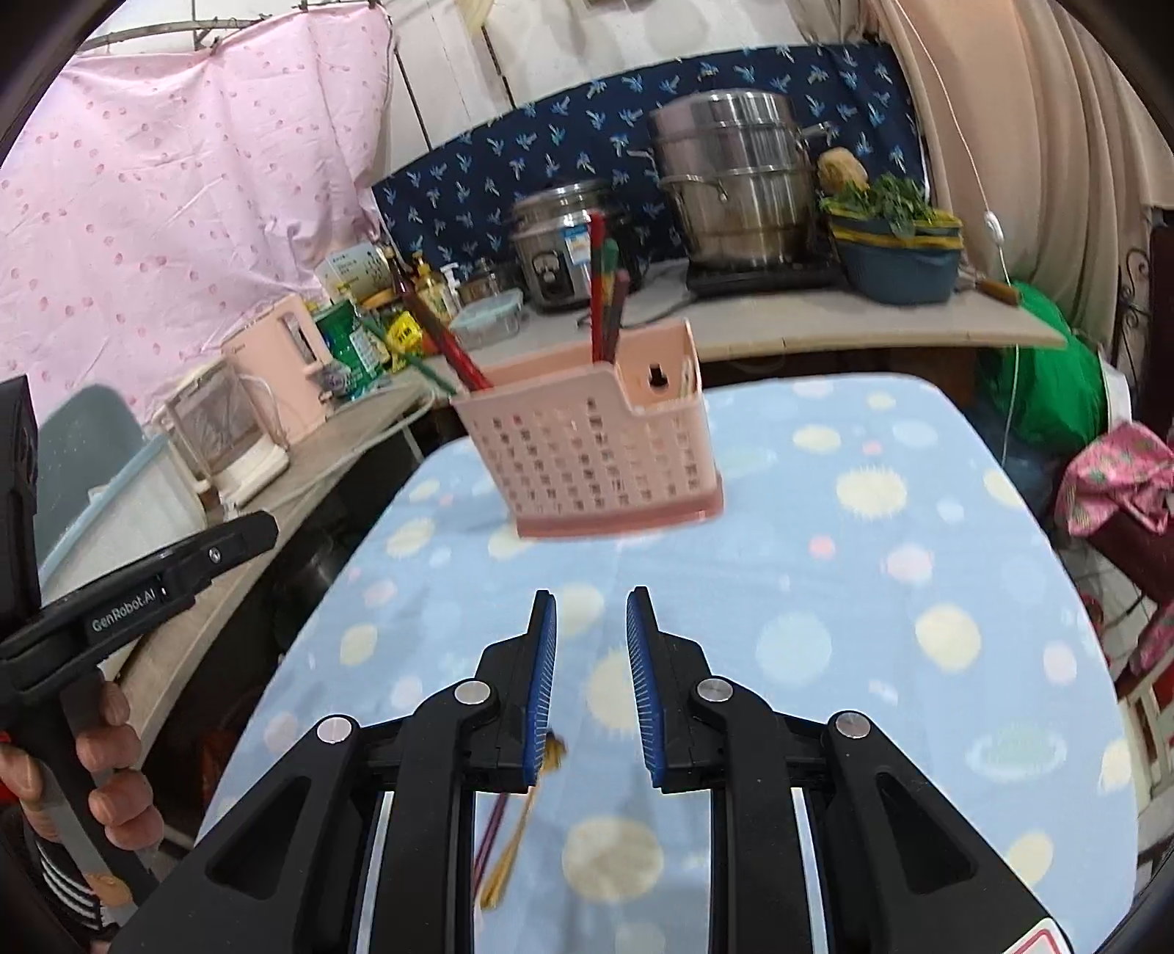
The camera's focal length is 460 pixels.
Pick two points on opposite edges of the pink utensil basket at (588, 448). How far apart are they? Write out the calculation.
True size ~ 16.0 cm
Edge pixels: (566, 345), (610, 534)
Apparent size = sqrt((610 - 566)**2 + (534 - 345)**2) = 194 px
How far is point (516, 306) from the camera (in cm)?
82.8
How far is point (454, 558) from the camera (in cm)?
41.9
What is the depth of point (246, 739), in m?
0.288
